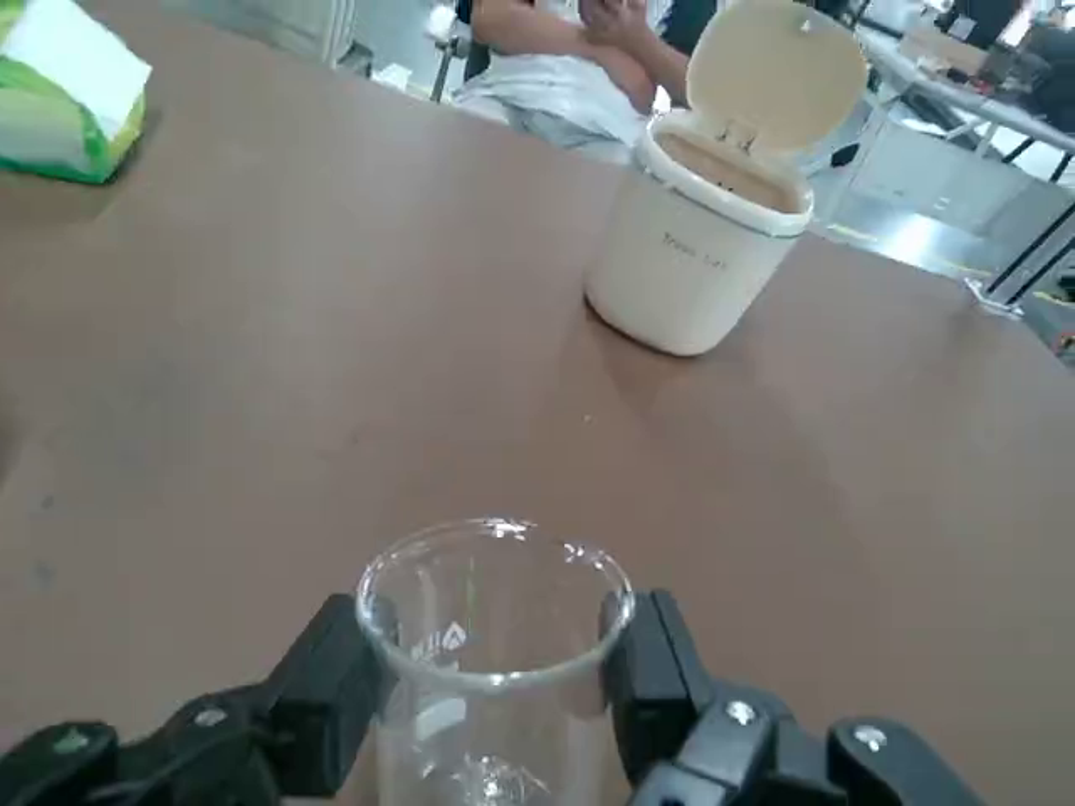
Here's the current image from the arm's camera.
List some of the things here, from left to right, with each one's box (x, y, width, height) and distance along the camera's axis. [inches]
- green tissue pack: [0, 0, 151, 183], 15.4 in
- white plastic trash can: [585, 0, 282, 356], 16.1 in

